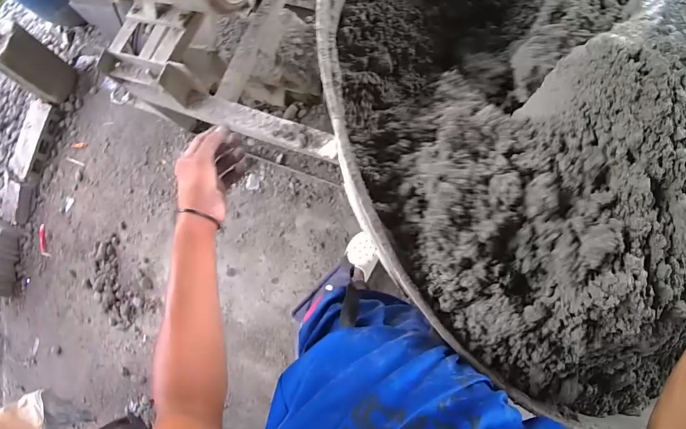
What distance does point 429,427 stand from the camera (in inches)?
9.67

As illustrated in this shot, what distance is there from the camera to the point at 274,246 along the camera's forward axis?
4.958 feet

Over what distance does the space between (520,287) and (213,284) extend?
0.354 m

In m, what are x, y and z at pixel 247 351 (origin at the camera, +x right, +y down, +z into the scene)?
(-0.387, 0.554, 1.466)

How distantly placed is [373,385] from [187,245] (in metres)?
0.256

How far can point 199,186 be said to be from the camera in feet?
1.412

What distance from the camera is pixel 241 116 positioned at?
39.03 inches

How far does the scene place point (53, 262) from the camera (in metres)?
1.583

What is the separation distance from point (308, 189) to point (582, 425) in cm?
127.1

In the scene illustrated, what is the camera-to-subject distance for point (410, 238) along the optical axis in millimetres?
448

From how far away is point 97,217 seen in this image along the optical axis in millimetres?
1616

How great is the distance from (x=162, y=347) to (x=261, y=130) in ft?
2.293

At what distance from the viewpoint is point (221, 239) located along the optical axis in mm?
1550

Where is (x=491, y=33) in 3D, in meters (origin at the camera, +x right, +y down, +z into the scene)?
(0.301, -0.365, 0.685)

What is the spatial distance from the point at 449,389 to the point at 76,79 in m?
2.270

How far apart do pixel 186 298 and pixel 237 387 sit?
4.213 ft

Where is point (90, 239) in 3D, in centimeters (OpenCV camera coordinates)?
(-123.0, 14.6, 159.9)

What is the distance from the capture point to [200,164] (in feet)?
1.421
